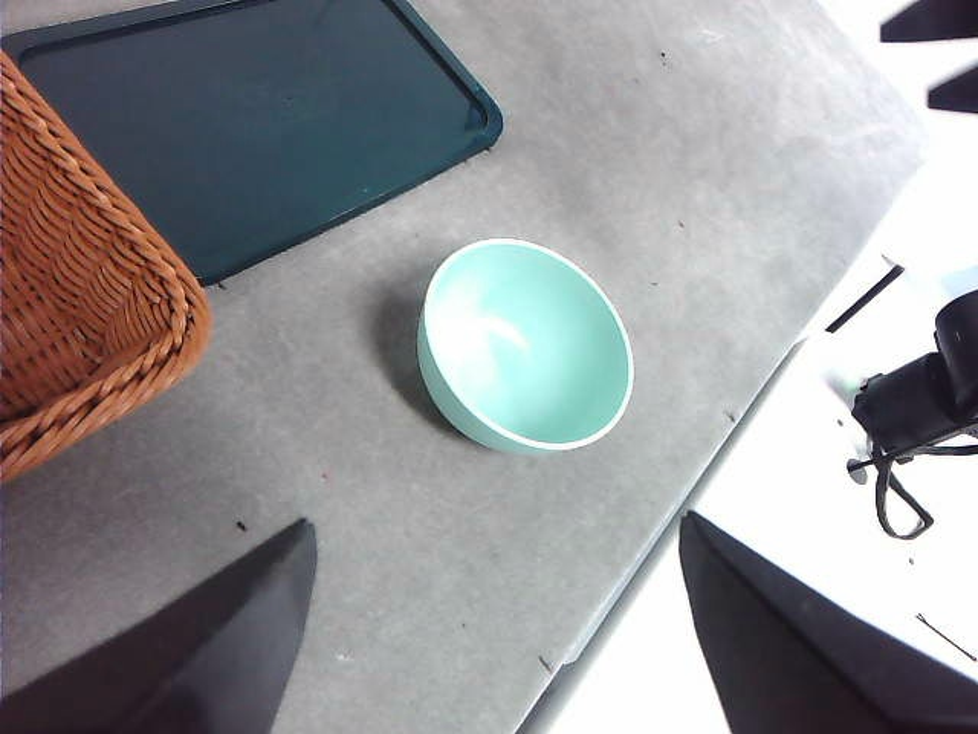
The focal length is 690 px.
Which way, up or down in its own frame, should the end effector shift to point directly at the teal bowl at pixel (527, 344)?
Down.
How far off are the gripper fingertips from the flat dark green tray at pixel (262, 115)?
Approximately 35.9 cm.
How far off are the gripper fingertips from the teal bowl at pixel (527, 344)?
Approximately 29.9 cm.
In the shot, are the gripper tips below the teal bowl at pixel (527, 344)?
Yes.
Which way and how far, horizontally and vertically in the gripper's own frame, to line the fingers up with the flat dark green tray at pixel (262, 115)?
Left: 13.9 cm, then up: 6.7 cm.
